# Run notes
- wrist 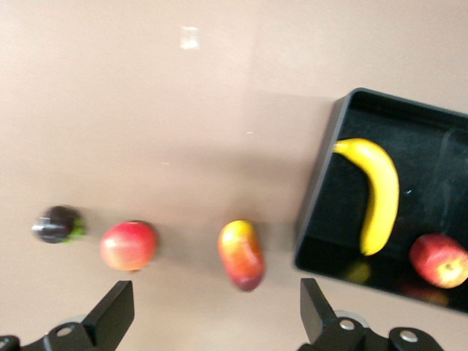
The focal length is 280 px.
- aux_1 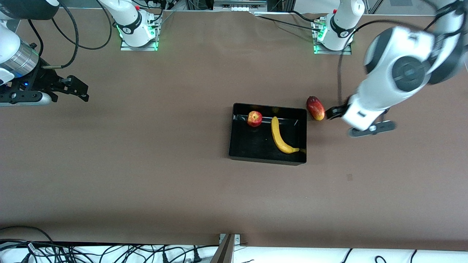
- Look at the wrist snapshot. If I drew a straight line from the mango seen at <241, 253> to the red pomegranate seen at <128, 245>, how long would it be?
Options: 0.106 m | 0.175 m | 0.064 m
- 0.175 m
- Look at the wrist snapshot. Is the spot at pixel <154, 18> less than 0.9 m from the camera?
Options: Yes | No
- Yes
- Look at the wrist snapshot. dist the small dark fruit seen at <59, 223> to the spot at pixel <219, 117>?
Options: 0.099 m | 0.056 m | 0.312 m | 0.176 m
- 0.312 m
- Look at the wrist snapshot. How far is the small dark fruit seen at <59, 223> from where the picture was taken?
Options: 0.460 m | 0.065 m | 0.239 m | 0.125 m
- 0.460 m
